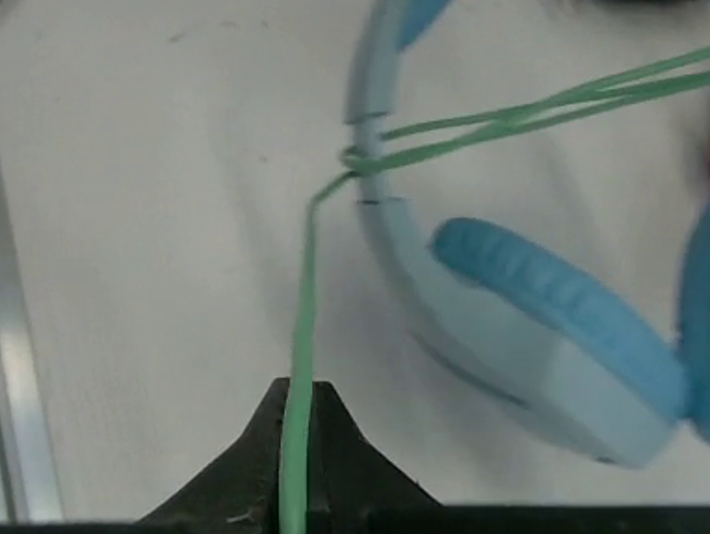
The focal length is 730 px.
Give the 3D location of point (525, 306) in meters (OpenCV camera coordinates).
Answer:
(0.053, 0.012, 0.233)

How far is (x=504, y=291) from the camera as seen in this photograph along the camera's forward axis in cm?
23.8

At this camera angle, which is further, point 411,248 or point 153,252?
point 153,252

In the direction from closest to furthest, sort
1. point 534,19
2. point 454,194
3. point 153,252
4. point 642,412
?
point 642,412 → point 153,252 → point 454,194 → point 534,19

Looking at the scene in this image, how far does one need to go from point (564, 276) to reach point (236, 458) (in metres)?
0.162

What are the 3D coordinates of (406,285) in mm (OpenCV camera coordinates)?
(17, 6, 251)

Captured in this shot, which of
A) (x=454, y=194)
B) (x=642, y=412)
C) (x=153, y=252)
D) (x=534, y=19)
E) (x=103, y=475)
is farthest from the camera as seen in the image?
(x=534, y=19)

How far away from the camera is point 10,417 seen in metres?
0.362

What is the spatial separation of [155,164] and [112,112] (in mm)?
42

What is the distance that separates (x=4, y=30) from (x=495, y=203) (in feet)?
1.018

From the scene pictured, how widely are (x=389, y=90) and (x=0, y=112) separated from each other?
268 mm

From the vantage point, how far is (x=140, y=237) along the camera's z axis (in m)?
0.398

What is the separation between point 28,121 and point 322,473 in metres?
0.383

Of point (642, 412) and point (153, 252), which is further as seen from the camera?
point (153, 252)

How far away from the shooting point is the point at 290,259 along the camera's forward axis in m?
0.408

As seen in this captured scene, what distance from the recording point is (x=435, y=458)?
15.33 inches

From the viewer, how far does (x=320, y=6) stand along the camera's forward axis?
0.457 m

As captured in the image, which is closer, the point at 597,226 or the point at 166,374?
the point at 166,374

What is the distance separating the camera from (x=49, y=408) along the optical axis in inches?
14.41

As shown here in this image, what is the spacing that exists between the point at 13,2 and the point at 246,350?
256 millimetres

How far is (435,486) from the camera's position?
0.385 meters

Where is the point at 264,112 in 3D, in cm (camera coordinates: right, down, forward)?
(-5.4, -9.1, 43.0)

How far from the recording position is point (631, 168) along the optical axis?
1.498 feet
